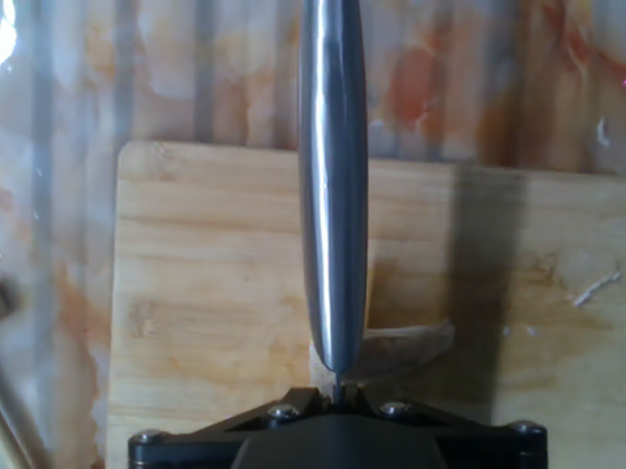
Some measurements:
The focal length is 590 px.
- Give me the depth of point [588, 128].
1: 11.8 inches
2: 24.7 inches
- 1
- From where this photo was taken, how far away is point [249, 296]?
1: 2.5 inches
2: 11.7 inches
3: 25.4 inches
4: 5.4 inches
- 2
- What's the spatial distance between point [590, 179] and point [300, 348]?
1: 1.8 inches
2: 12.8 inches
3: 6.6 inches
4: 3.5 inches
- 3
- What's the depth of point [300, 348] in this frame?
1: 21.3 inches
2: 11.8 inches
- 2
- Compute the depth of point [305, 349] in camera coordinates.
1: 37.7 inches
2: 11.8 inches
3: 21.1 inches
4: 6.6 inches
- 2
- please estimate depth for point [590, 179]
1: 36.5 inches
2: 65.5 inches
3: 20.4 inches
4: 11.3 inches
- 4
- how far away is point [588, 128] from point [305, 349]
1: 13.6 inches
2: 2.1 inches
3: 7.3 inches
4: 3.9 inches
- 3
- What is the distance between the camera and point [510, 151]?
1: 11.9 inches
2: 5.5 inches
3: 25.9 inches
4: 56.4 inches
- 1
